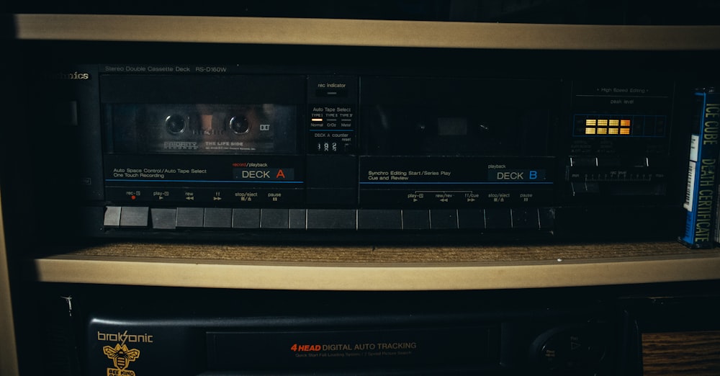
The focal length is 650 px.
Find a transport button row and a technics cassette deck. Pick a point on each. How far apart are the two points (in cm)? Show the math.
Transport button row: at (327, 217), depth ~ 44.2 cm
Technics cassette deck: at (370, 147), depth ~ 43.8 cm
Offset in the image plane ~ 5.6 cm
Depth offset = 44.2 - 43.8 = 0.4 cm
Total distance = sqrt(offset in the image plane**2 + depth offset**2) = sqrt(5.6**2 + 0.4**2) = 5.6 cm
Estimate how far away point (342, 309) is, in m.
0.438
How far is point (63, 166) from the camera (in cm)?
43.5
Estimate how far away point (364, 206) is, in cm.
44.2
